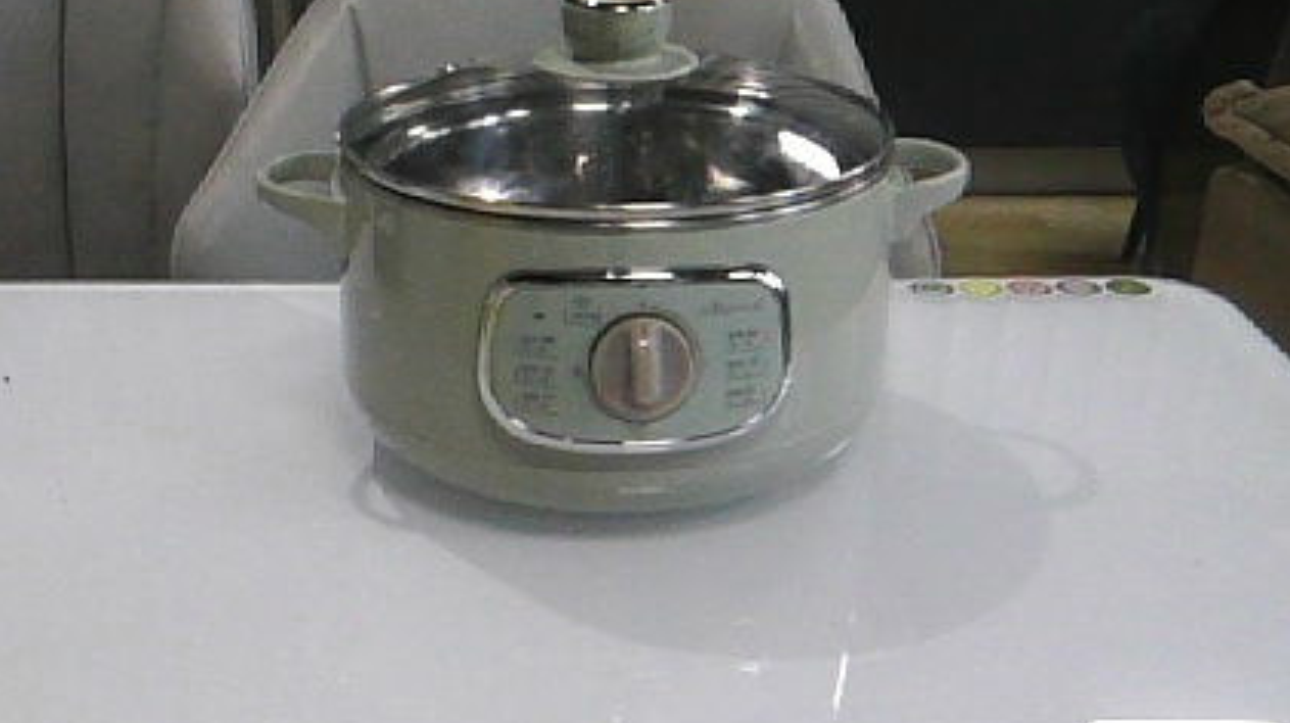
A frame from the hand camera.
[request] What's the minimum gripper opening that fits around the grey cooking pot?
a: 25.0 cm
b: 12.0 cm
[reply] a: 25.0 cm
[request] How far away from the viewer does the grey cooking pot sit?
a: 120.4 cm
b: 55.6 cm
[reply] b: 55.6 cm
